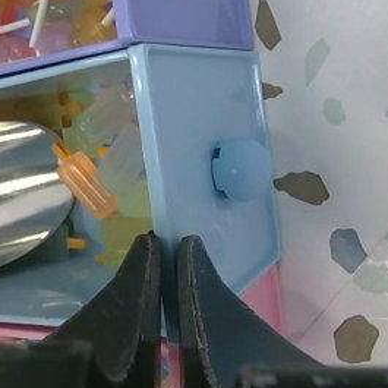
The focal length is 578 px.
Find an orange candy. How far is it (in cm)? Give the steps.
Pixel: (88, 185)
Endpoints: (57, 143), (110, 215)
Apparent span = √((110 − 57)² + (215 − 143)²) = 89 px
True span ≈ 3.5 cm
Distance = focal length × true span ÷ apparent span = 578 × 3.5 ÷ 89 = 22.7 cm
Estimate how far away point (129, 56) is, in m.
0.14
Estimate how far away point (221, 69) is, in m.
0.17
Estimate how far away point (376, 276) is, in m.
0.19
